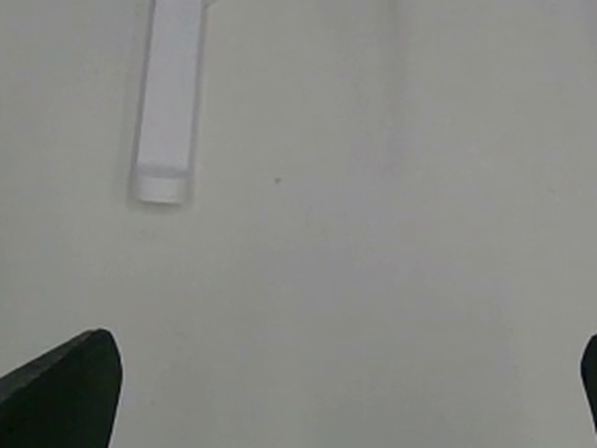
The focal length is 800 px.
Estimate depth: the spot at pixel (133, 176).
470 mm
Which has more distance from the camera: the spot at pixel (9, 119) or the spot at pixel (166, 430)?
The spot at pixel (9, 119)
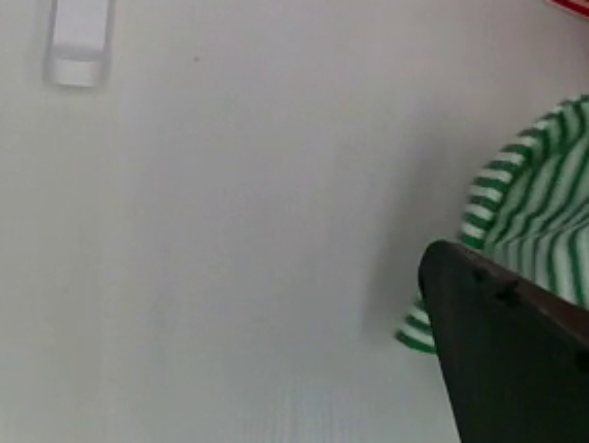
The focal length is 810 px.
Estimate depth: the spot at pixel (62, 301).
412 mm
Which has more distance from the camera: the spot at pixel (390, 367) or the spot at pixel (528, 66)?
The spot at pixel (528, 66)
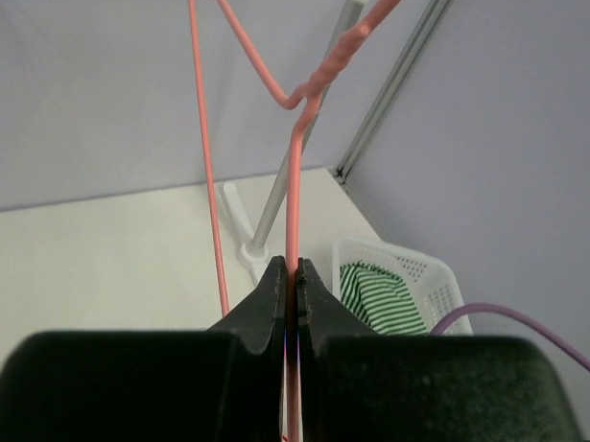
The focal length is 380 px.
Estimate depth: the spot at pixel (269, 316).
88 mm
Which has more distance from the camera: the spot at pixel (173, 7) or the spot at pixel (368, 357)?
The spot at pixel (173, 7)
